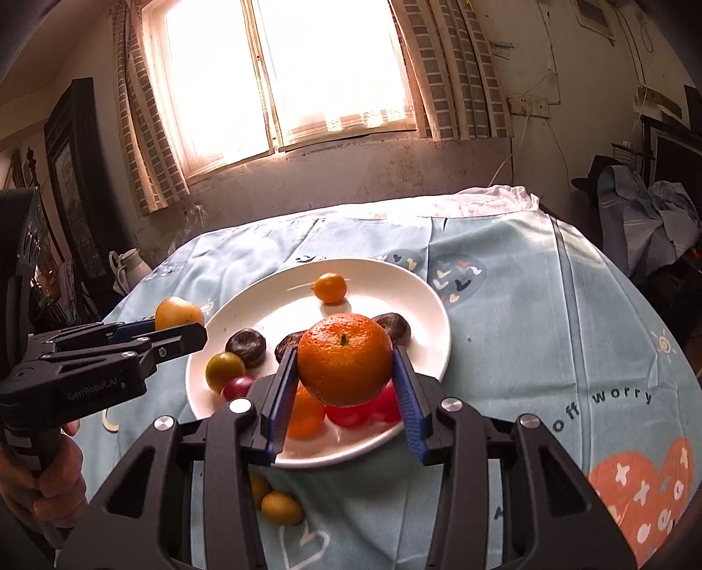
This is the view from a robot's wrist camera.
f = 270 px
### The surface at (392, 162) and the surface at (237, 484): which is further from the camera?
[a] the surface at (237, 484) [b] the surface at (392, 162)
b

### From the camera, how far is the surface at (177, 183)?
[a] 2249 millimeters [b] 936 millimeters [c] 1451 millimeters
b

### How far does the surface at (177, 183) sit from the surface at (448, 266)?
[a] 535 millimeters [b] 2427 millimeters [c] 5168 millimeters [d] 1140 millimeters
d

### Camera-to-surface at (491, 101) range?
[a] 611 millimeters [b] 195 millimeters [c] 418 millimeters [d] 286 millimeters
a

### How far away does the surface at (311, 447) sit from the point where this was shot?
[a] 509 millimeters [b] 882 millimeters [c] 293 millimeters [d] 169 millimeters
d

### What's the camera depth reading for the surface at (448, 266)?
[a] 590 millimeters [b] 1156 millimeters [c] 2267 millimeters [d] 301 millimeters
d

